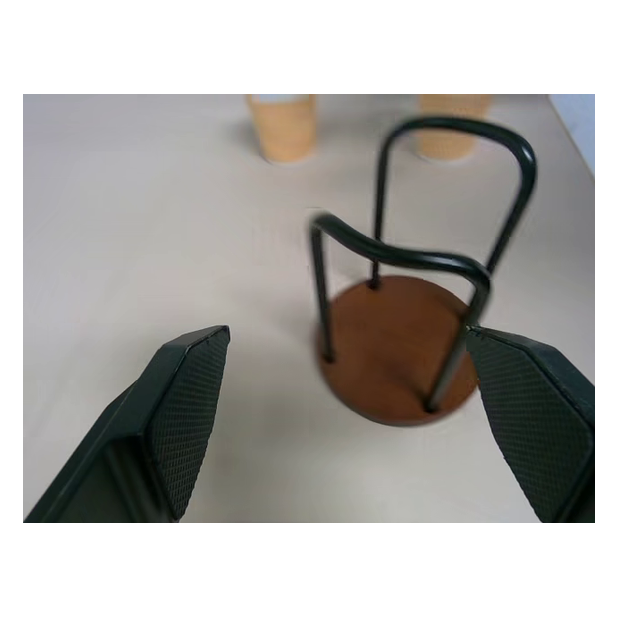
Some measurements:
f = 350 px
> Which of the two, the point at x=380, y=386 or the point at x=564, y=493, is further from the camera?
the point at x=380, y=386
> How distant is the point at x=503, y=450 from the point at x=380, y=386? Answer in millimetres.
~120 mm
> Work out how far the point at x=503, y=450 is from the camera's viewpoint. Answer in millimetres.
~84 mm
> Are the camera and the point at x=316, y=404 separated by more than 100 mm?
yes
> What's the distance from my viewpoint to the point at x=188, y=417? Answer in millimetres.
~74 mm
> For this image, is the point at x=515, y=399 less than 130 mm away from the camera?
yes
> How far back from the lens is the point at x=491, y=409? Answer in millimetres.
~90 mm
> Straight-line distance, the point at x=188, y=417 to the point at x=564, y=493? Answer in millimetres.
~73 mm
